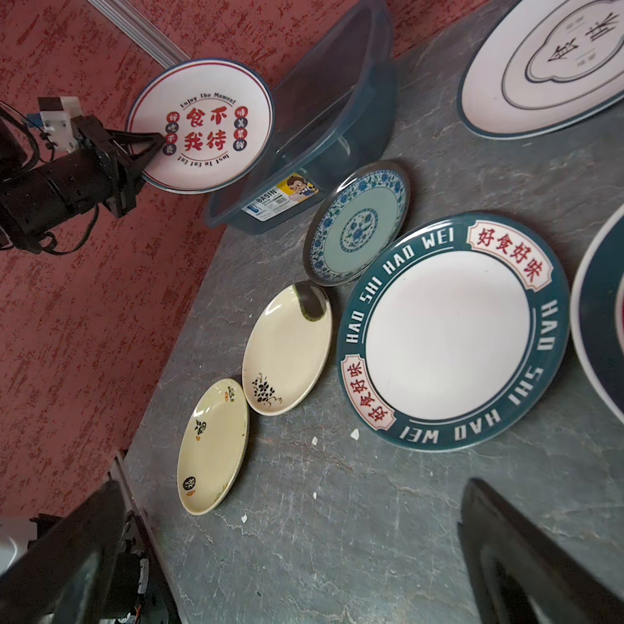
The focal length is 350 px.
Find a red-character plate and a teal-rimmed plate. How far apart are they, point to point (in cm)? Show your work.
Red-character plate: pixel (207, 102), depth ≈ 47.3 cm
Teal-rimmed plate: pixel (454, 330), depth ≈ 26.7 cm
Offset in the image plane ≈ 36.0 cm
Depth offset = 47.3 − 26.7 = 20.6 cm
Total distance = √(offset in the image plane² + depth offset²) = √(36.0² + 20.6²) = 41.5 cm
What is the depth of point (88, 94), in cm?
65.7
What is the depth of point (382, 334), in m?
0.316
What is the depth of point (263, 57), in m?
0.650
